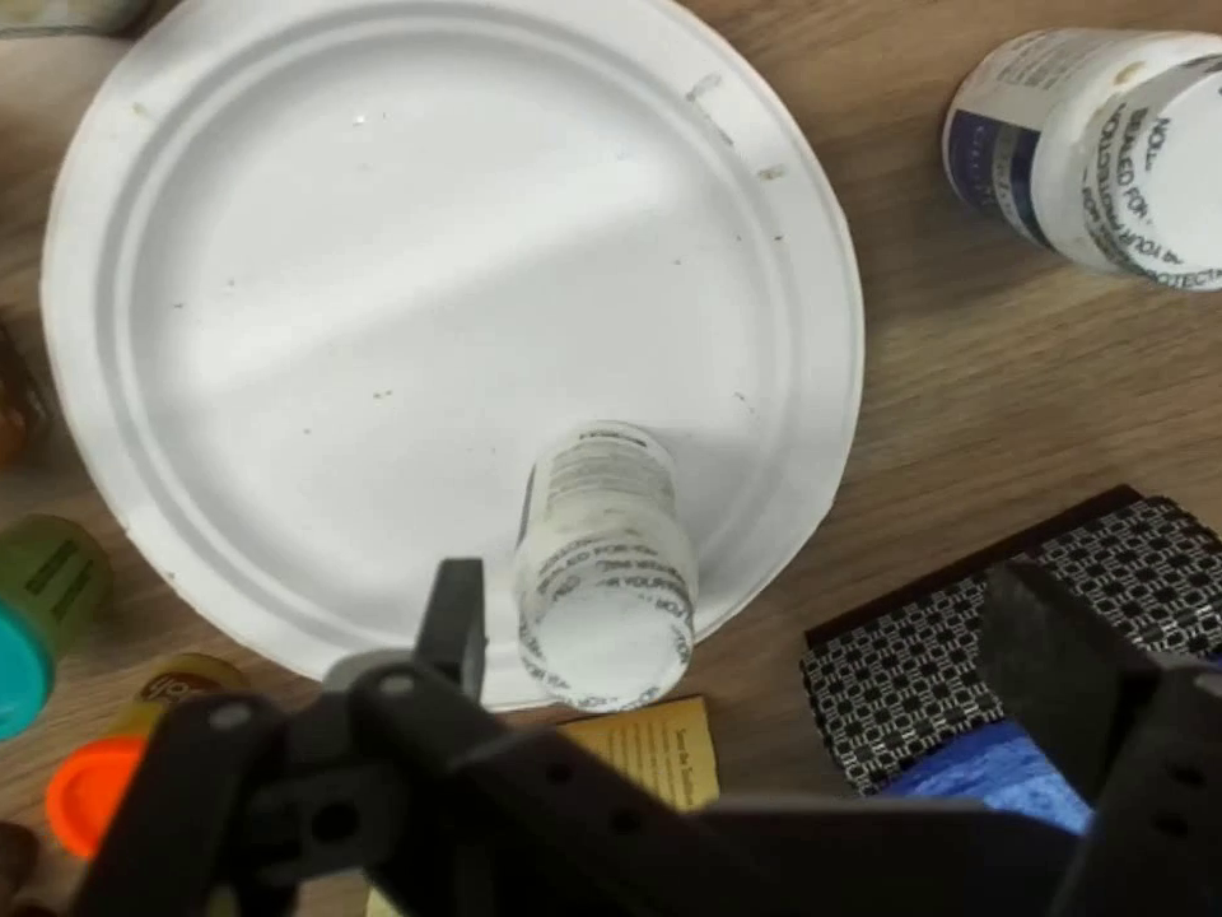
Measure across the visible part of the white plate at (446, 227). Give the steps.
Physical size ≈ 21.7 cm
Edges: (54, 354), (862, 354)
Apparent size = 862 - 54 = 808 px
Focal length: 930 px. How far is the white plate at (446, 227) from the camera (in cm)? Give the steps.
Distance = focal length × physical size / apparent size = 930 × 21.7 / 808 = 25.0 cm
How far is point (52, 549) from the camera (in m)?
0.284
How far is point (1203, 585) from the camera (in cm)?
23.5
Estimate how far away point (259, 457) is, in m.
0.281
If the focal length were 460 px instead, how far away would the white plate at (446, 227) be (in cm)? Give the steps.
Distance = focal length × physical size / apparent size = 460 × 21.7 / 808 = 12.4 cm
